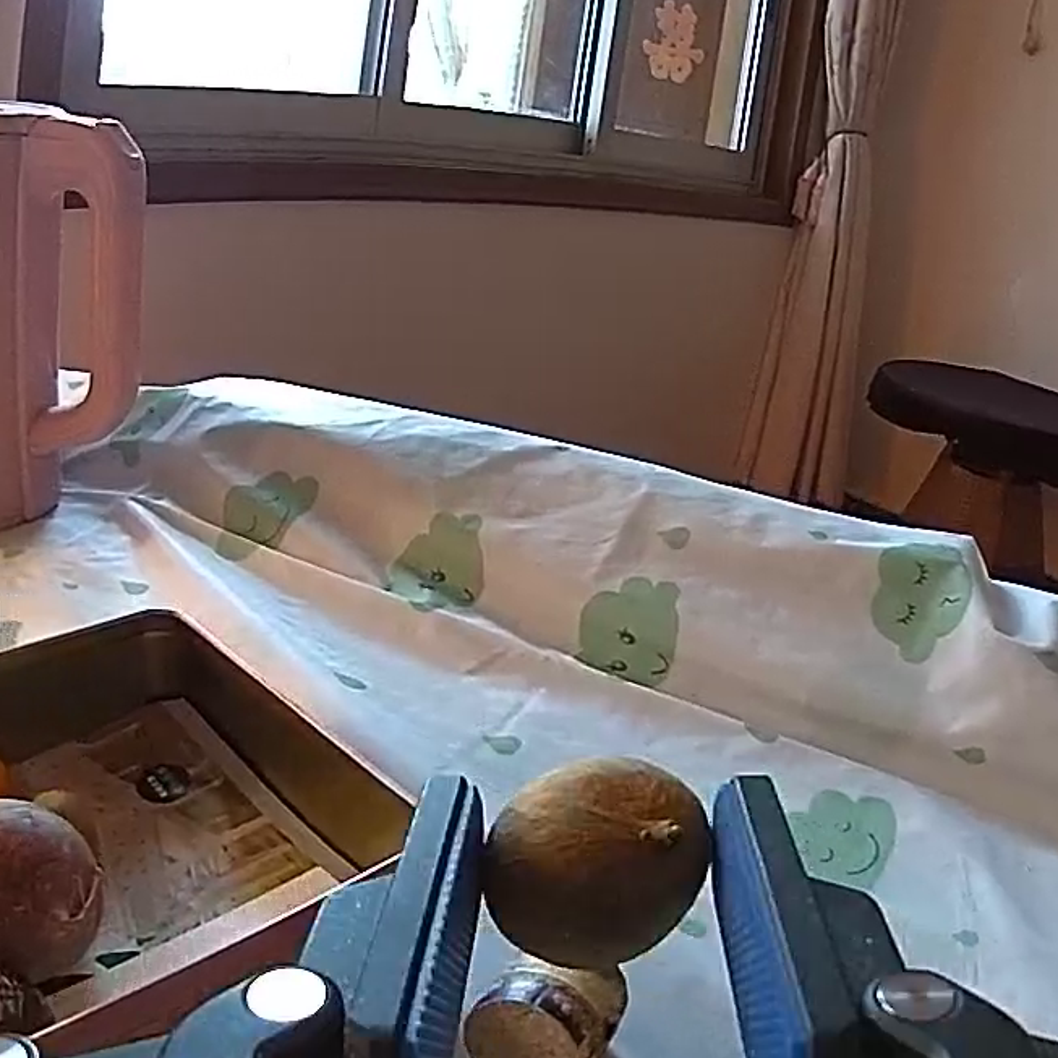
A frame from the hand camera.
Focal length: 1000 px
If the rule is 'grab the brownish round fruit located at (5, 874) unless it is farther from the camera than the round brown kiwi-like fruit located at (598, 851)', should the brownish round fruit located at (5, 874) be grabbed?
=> no
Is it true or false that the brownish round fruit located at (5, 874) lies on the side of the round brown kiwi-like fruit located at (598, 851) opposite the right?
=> true
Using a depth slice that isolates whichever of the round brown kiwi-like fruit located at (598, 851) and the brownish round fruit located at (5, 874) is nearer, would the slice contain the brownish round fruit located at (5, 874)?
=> no
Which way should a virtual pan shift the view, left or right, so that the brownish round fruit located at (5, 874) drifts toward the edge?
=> right
